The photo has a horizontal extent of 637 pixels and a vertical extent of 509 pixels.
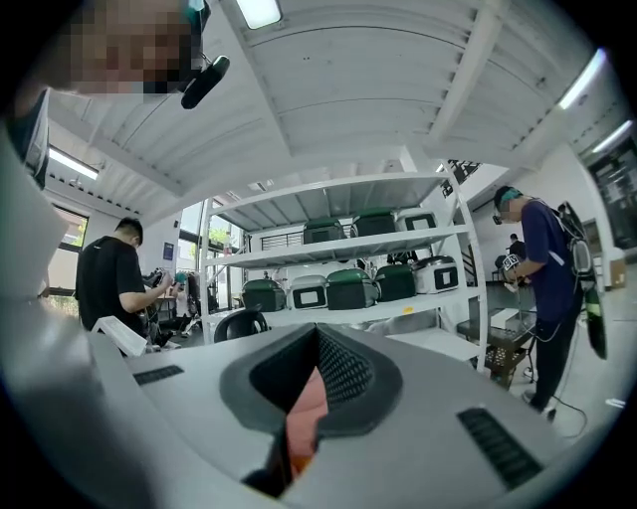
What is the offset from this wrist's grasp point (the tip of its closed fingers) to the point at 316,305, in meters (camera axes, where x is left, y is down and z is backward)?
(0.020, 0.329, -0.920)

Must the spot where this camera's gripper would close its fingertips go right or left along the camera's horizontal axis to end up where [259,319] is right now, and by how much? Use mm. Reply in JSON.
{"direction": "left", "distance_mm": 256}

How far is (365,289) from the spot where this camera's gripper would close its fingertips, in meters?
0.828

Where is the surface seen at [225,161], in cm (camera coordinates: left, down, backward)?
(125.3, -120.2, -162.3)

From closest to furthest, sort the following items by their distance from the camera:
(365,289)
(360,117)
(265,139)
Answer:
(365,289)
(360,117)
(265,139)

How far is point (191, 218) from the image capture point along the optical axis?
3.992 m

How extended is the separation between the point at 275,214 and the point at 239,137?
1.095 m

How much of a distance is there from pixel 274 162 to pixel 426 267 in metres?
1.902

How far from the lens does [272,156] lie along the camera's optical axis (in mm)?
1627

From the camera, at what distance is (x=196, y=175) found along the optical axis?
5.650 ft

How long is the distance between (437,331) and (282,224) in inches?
71.35

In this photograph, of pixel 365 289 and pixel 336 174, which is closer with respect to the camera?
pixel 365 289

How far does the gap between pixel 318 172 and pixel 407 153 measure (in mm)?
3041

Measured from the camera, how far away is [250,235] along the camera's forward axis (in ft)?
5.287

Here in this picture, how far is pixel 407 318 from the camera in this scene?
1.200 m

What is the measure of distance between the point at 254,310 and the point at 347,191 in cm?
95.9

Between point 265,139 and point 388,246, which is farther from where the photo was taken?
point 265,139

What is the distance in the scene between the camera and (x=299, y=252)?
2.844 feet

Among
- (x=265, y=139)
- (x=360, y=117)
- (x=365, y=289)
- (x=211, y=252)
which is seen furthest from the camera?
(x=211, y=252)

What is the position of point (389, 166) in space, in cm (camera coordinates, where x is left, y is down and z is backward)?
(-222.5, -273.0, -416.2)

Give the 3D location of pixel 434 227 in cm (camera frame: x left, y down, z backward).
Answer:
(-81.8, -17.7, -91.3)

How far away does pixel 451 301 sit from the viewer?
2.212 ft

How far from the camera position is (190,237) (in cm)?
396.4

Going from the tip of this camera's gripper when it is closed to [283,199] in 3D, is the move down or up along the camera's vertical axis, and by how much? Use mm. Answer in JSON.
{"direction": "up", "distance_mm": 446}

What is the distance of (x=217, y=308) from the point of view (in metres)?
4.273

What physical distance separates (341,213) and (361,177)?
0.520 metres

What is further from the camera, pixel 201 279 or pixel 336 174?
pixel 336 174
